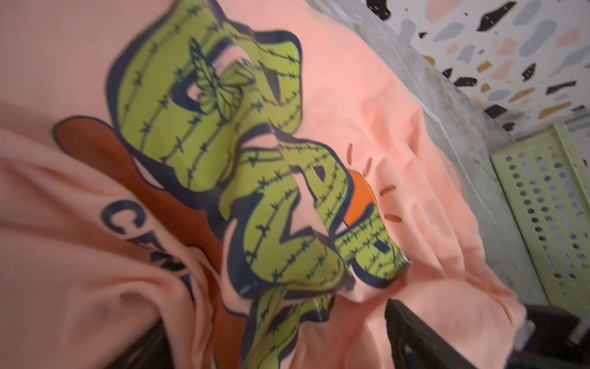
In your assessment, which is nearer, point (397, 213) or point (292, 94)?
point (292, 94)

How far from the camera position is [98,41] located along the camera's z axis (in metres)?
0.095

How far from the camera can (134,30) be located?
0.330 feet

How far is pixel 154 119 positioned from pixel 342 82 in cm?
15.8

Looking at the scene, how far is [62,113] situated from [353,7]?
0.976ft

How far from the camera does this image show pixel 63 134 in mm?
84

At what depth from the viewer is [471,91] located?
1.509 ft

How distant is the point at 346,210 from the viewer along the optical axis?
0.510 ft

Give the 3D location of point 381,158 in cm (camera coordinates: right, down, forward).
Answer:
(7.8, -2.2, 19.9)

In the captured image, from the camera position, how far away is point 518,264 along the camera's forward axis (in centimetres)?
34.8

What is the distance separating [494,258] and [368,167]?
26.1cm

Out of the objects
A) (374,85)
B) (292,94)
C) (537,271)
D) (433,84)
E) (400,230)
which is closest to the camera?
(292,94)

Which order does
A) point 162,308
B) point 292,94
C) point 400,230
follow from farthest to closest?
point 400,230 > point 292,94 > point 162,308

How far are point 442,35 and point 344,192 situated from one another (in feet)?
1.168

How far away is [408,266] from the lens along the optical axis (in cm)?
17.1

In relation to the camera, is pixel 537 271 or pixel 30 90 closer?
pixel 30 90

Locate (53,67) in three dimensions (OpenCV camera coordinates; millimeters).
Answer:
(-99, -45, 87)

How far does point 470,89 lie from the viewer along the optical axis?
1.486 feet

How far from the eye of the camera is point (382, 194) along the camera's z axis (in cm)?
19.1

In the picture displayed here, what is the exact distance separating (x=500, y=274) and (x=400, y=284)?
256mm

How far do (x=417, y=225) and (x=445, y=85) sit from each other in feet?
1.016

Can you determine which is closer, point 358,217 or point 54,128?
point 54,128

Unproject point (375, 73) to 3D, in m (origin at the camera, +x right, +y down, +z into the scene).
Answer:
(0.082, -0.105, 0.227)
